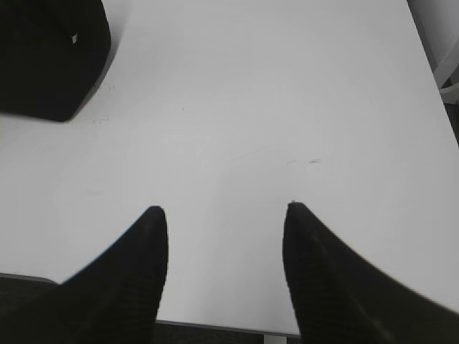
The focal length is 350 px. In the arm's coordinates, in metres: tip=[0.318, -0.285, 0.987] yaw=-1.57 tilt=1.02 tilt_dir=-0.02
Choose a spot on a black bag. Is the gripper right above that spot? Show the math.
Black bag: at (54, 41)
Spot straight below the gripper: (216, 327)
Gap right in the image ≈ -0.154 m
Gap up in the image ≈ 0.235 m
Image right, in the arm's axes = (cos(yaw), sin(yaw)) = (cos(-1.57), sin(-1.57)) = (0.001, -1.000)
Image up, in the arm's axes = (-sin(yaw), cos(yaw)) = (1.000, 0.001)
Move = gap right × image right + gap up × image up = -0.154 × (0.001, -1.000) + 0.235 × (1.000, 0.001) = (0.235, 0.154) m
Target = tip + move = (0.318, -0.285) + (0.235, 0.154) = (0.553, -0.131) m
Distance to move = √(0.235² + 0.154²) = 0.281 m
Lined up (within 0.02 m)? 0.281 ≥ 0.02, so no
